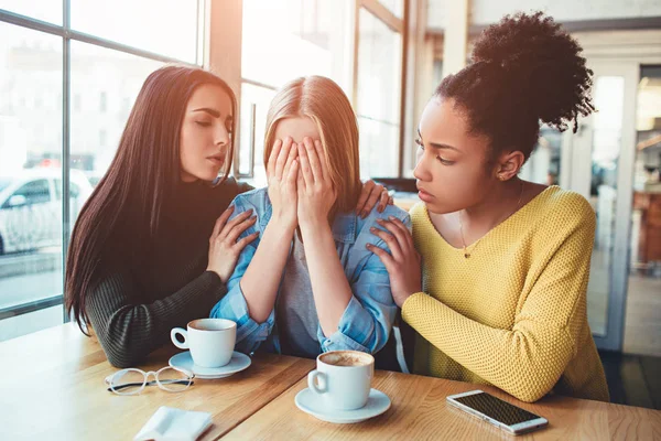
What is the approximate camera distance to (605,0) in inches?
137

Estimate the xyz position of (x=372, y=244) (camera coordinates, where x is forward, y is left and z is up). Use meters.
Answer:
(1.22, -0.09, -0.05)

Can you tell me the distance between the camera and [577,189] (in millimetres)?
3846

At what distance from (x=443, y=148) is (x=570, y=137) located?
3.08 m

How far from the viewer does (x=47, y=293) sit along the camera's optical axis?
4.86ft

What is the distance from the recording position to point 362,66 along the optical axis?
10.5 feet

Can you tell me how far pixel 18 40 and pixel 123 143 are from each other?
1.18 ft

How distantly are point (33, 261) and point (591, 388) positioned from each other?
1.30 m

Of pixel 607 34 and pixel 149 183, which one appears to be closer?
pixel 149 183

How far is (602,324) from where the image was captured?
153 inches

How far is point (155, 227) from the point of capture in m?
1.23

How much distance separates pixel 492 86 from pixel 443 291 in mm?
428

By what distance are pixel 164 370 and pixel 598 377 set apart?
870 millimetres

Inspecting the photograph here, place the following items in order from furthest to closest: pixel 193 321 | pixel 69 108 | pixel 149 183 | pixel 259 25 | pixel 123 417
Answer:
pixel 259 25 > pixel 69 108 > pixel 149 183 > pixel 193 321 > pixel 123 417

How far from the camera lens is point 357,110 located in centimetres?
310

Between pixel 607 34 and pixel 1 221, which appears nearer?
pixel 1 221

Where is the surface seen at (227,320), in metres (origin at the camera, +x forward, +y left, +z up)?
(1.04, 0.18, -0.18)

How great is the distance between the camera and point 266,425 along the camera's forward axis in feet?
2.63

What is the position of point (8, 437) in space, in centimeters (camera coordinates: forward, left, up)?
(74, 41, -28)

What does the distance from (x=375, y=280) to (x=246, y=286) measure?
0.26 metres

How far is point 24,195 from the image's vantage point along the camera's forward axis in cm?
136

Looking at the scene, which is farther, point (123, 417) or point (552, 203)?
point (552, 203)

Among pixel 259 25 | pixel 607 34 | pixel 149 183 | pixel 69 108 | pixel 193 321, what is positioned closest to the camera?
pixel 193 321
